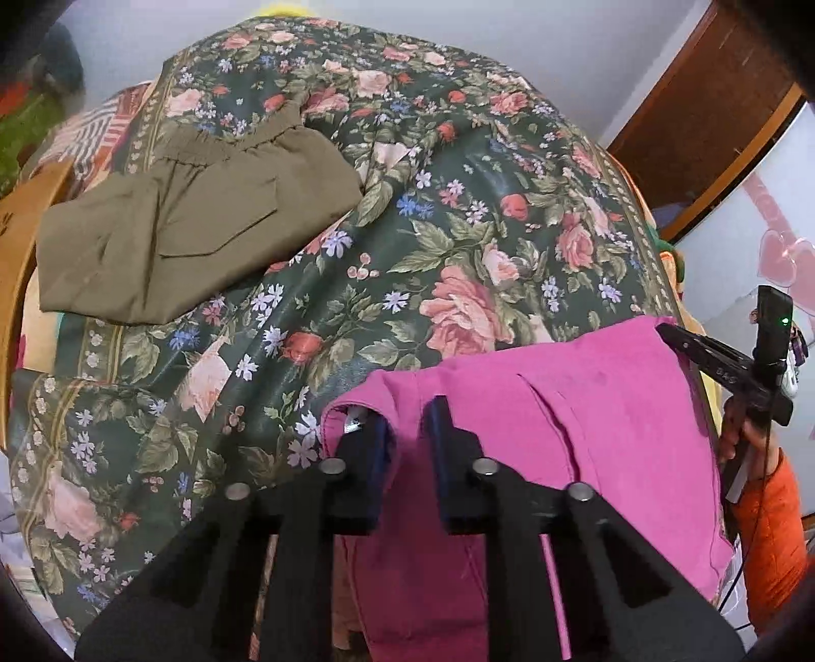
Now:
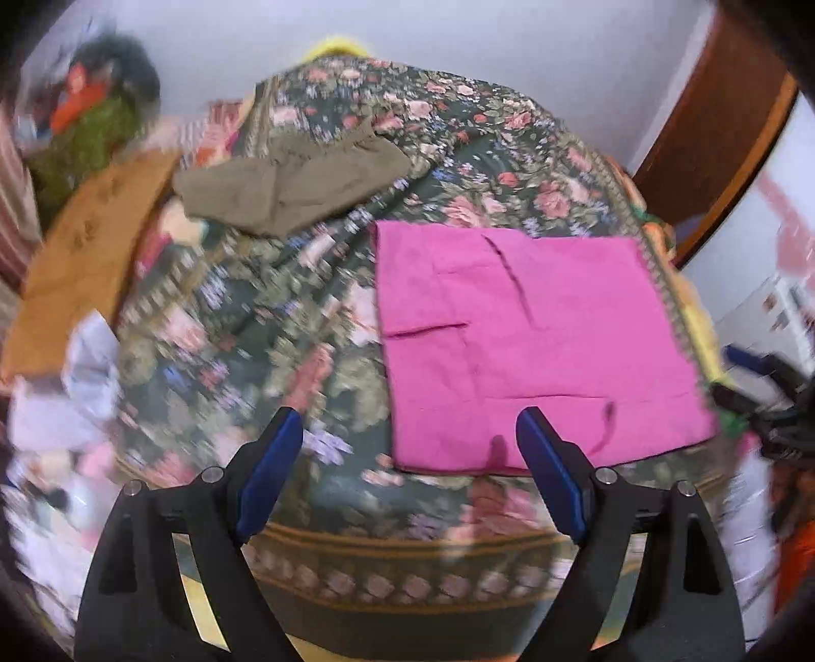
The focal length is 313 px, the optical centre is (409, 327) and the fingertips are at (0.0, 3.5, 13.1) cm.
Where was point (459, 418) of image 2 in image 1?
out of view
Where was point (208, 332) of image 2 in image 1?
[99, 509]
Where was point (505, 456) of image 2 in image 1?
out of view
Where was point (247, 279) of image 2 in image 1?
[121, 418]
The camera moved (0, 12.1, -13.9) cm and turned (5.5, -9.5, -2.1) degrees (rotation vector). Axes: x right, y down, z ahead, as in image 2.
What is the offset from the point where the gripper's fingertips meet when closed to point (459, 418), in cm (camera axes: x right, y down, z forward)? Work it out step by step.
Match in image 1: out of view, so can't triangulate
Depth by eye ≈ 15.8 cm
Right of the camera ≈ 2.6 cm
Down from the camera ≈ 4.8 cm
Offset = (right, down, depth) - fingertips = (2.6, 4.8, 15.8) - (0.0, 3.5, 13.1) = (2.6, 1.3, 2.7) cm
Between the fingers? no
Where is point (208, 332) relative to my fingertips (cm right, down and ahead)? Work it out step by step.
Match in image 1: (99, 509)
Lens distortion: too large to triangulate
Depth by eye ≈ 26.3 cm
Right of the camera ≈ -20.0 cm
Down from the camera ≈ 0.5 cm
Offset = (right, down, depth) - fingertips = (-20.0, 0.5, 26.3) - (0.0, 3.5, 13.1) = (-20.0, -3.0, 13.2) cm
Between the fingers? no
